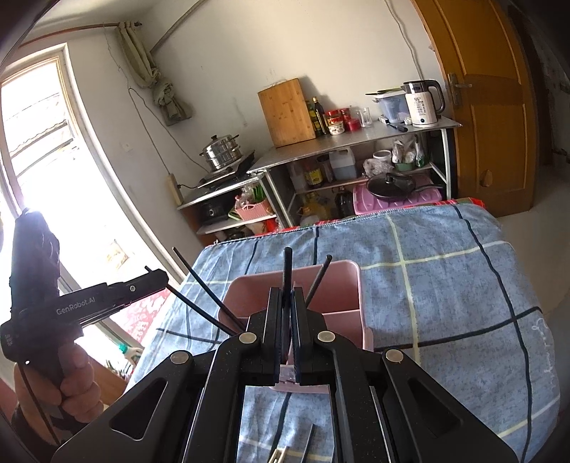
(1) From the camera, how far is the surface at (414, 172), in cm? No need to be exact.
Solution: 118 cm
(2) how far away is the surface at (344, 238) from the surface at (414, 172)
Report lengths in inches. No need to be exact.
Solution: 43 in
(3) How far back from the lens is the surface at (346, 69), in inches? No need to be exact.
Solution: 42 in
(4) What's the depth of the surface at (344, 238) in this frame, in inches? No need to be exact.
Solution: 18 in
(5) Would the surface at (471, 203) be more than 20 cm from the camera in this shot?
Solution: yes
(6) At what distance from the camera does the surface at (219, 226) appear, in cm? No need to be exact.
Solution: 152 cm
